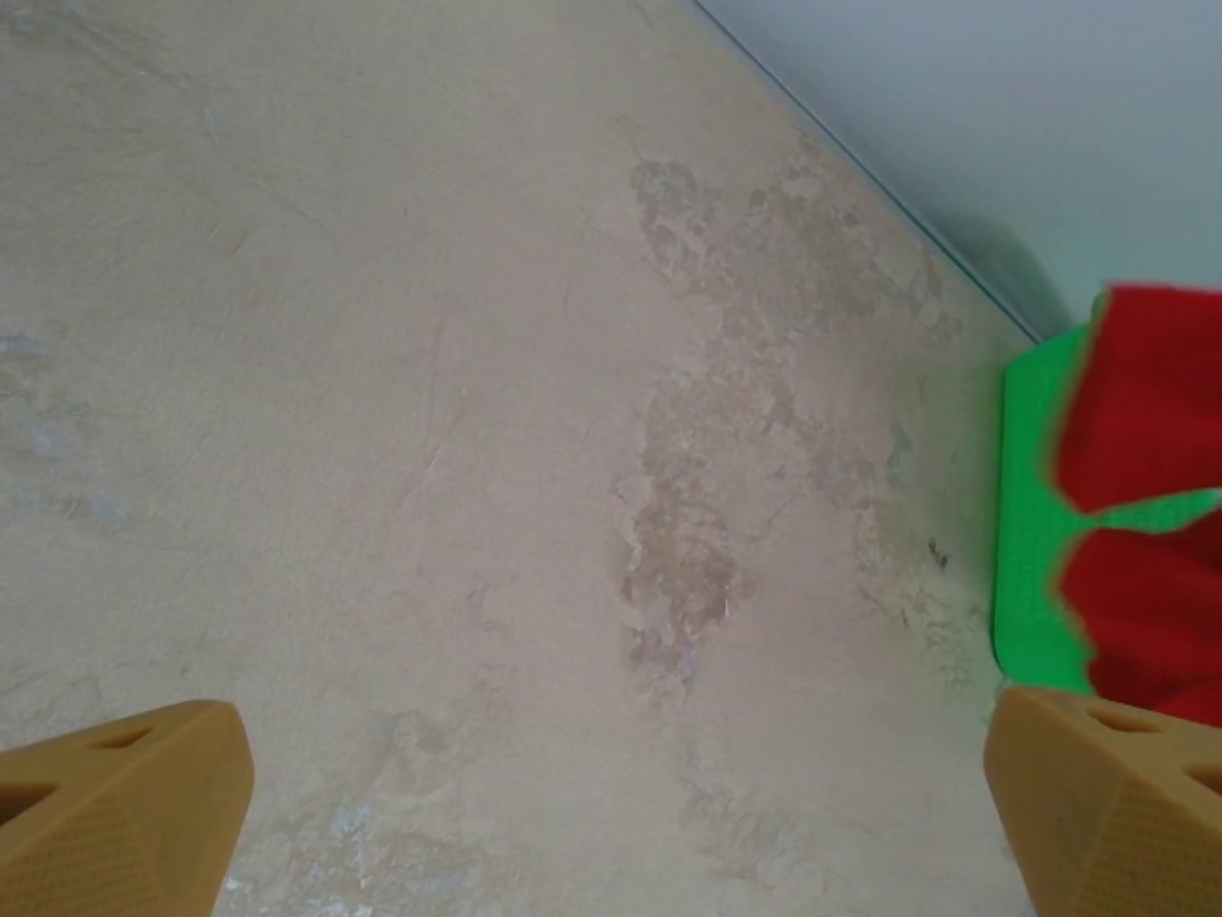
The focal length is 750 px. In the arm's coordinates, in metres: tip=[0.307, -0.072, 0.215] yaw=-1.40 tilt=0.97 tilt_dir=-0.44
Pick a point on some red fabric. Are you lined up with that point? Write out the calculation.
Red fabric: pixel (1142, 421)
Going straight down, the gripper lands at: (208, 688)
Offset right in the image ≈ 0.287 m
Offset up in the image ≈ 0.106 m
Image right, in the arm's axes = (cos(yaw), sin(yaw)) = (cos(-1.40), sin(-1.40)) = (0.170, -0.985)
Image up, in the arm's axes = (-sin(yaw), cos(yaw)) = (0.985, 0.170)
Move = offset right · image right + offset up · image up = 0.287 · (0.170, -0.985) + 0.106 · (0.985, 0.170) = (0.153, -0.265) m
Goal = tip + move = (0.307, -0.072) + (0.153, -0.265) = (0.460, -0.337) m
Distance to move = √(0.153² + (-0.265)²) = 0.306 m
Lined up (within 0.02 m)? 0.306 ≥ 0.02, so no
